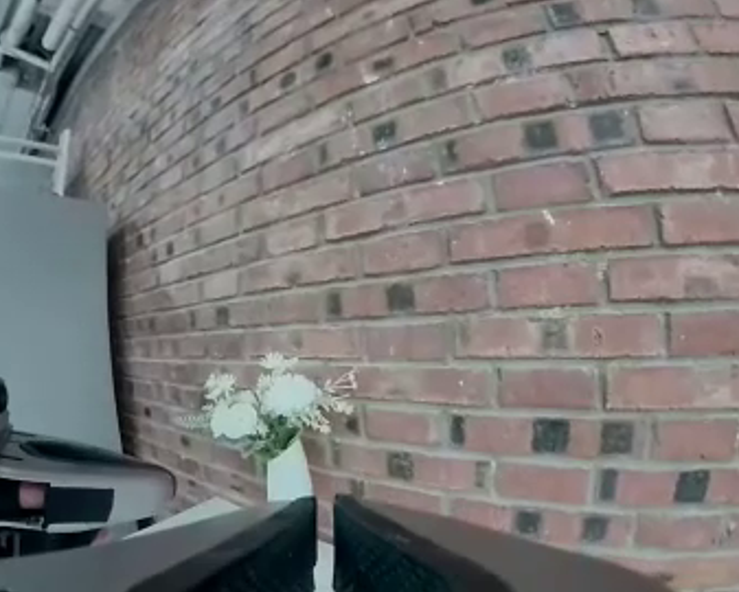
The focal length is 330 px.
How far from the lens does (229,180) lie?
59.9cm

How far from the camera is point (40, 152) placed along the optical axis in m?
0.986

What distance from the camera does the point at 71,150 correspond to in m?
1.171

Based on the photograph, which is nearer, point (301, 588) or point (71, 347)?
point (301, 588)

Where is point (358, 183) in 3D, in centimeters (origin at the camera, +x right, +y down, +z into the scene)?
(-1.4, -16.4, 47.4)

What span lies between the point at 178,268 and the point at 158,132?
411 millimetres

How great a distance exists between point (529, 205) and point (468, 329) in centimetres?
16.4

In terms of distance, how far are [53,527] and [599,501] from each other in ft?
1.623

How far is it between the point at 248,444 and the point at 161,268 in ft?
1.763

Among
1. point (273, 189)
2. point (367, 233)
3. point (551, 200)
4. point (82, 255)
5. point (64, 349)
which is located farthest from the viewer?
point (82, 255)

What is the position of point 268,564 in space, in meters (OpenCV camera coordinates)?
(-0.025, 0.072, 0.069)

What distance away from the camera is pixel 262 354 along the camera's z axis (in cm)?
54.6

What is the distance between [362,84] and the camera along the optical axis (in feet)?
1.552

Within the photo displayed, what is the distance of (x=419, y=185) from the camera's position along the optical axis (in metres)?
0.435

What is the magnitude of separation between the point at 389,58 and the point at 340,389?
0.503 meters

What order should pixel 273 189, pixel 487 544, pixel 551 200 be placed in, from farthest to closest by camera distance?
pixel 273 189 > pixel 551 200 > pixel 487 544

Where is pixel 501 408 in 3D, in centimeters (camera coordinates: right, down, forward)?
(16.0, 13.2, 37.5)

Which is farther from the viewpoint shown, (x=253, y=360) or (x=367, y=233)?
(x=253, y=360)

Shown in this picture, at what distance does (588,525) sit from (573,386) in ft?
0.572

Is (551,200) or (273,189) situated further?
(273,189)

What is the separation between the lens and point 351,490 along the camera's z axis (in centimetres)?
45.6

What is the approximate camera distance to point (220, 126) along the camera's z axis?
24.41 inches

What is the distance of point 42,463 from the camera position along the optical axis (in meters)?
0.102
